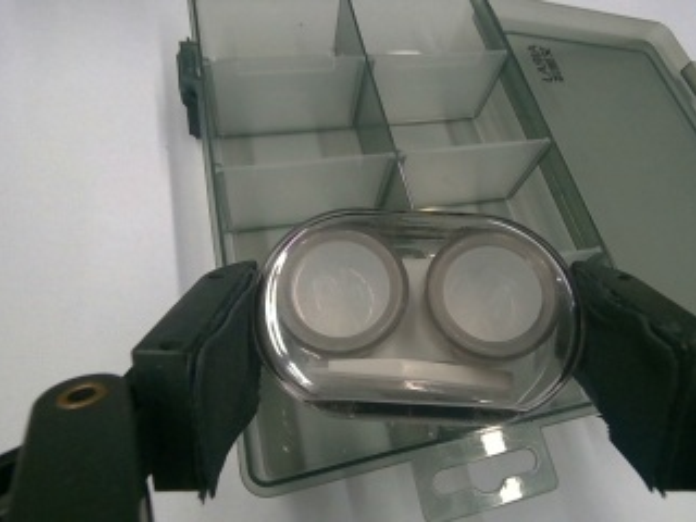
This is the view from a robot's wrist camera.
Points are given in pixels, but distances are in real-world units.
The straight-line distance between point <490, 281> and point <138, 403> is 58 millimetres.
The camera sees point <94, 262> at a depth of 183 millimetres.
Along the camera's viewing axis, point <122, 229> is 189 millimetres out.
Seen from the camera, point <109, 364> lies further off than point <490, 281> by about 85 millimetres.
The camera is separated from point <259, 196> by 174 millimetres.
